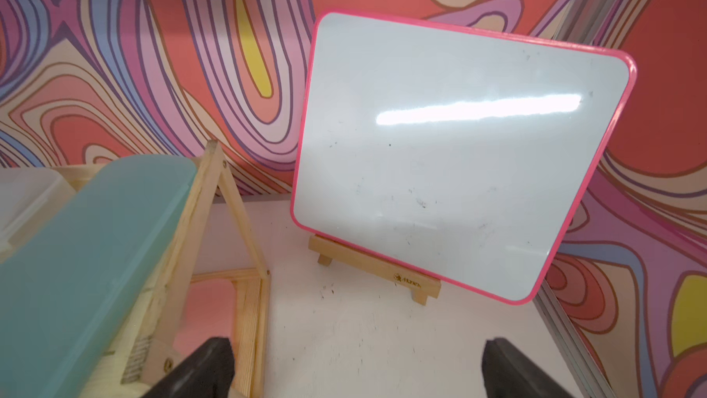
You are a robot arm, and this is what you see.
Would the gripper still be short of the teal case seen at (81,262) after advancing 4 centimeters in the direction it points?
yep
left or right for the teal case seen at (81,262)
left
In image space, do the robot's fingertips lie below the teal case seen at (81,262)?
yep
